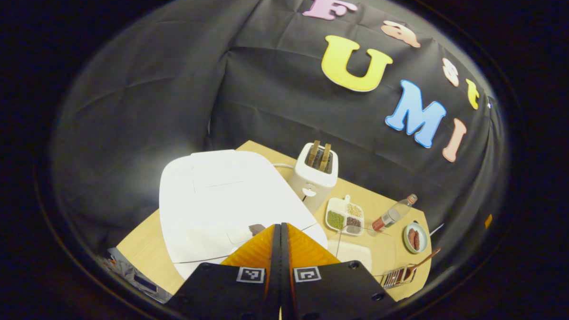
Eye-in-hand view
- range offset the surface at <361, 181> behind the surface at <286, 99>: 10.8 centimeters
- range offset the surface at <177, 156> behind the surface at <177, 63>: 30.2 centimeters
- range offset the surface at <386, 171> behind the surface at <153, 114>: 27.1 centimeters
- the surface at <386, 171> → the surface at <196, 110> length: 115.1 centimeters
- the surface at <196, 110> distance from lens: 68.4 centimeters
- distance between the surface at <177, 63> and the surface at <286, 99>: 60.3 centimeters
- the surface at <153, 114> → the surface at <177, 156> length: 32.9 centimeters
